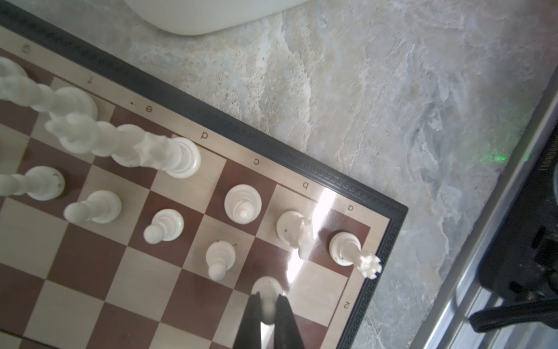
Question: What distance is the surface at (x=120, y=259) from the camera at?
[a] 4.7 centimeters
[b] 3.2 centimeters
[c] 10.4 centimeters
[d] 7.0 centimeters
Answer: c

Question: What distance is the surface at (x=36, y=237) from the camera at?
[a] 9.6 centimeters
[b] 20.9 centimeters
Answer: a

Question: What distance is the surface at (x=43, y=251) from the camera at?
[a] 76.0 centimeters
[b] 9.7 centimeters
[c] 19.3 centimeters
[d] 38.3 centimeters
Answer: b

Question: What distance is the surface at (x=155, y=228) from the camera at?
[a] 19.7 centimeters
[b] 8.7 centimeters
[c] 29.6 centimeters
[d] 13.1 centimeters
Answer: b

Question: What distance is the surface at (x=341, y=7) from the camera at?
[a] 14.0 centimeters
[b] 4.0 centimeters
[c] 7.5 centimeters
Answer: a

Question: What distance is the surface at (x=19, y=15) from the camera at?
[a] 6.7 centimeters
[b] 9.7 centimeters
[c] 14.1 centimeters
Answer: b

